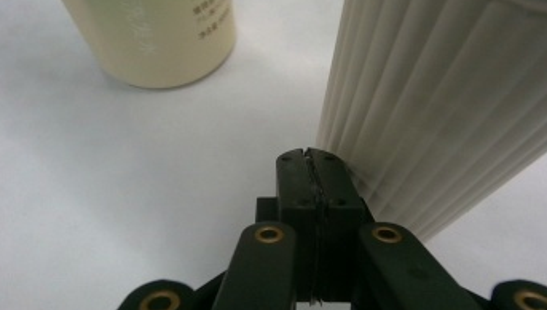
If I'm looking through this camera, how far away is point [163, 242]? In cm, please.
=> 14 cm
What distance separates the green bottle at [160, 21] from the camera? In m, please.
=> 0.14 m
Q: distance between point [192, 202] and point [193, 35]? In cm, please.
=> 7 cm
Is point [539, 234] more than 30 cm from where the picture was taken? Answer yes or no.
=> No
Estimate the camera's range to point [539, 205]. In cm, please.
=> 15 cm
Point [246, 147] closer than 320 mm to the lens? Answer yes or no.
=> Yes
